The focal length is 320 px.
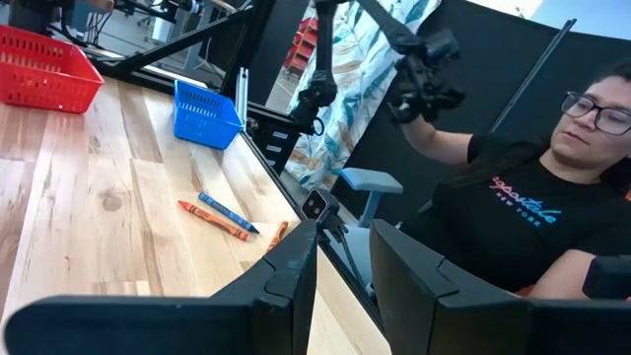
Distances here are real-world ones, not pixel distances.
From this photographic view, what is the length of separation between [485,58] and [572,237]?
4.494 feet

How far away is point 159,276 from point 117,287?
0.035 m

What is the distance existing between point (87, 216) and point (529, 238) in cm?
64.7

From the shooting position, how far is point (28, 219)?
27.3cm

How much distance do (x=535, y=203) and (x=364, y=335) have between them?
0.432 meters

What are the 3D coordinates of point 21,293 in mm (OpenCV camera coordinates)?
(-208, 79, 222)

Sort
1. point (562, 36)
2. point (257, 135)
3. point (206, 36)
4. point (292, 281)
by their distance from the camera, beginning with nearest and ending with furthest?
point (292, 281) < point (206, 36) < point (257, 135) < point (562, 36)

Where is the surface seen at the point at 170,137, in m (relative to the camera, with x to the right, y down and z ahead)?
(-0.244, -0.070, 0.525)

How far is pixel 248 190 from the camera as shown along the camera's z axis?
499mm

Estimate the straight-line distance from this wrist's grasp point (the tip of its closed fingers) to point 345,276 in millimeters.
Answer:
328

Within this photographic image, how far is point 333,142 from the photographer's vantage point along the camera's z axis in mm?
2414

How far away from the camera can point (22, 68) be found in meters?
0.375

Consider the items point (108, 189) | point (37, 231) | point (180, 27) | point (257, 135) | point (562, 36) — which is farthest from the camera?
point (180, 27)

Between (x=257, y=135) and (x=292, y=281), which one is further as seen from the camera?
(x=257, y=135)

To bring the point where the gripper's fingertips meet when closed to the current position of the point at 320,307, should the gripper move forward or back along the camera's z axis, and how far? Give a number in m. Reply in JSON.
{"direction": "forward", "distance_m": 0.242}

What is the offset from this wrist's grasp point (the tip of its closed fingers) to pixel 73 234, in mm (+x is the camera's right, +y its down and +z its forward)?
(-228, 29, 173)

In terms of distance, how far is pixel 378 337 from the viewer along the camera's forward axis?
35.1cm

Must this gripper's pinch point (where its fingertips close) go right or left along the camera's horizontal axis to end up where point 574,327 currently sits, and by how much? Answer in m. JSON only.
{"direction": "right", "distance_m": 0.018}

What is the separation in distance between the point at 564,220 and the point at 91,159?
71.8 centimetres

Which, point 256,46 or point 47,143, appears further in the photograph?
point 256,46

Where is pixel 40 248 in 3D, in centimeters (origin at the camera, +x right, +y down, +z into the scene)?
(-22.4, 5.6, 25.6)

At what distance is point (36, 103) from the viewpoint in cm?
40.9

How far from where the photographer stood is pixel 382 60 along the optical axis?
7.263ft

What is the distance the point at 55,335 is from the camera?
0.034 meters

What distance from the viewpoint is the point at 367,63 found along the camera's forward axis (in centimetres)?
227.8

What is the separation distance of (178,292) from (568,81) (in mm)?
1745

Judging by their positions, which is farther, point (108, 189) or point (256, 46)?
point (256, 46)
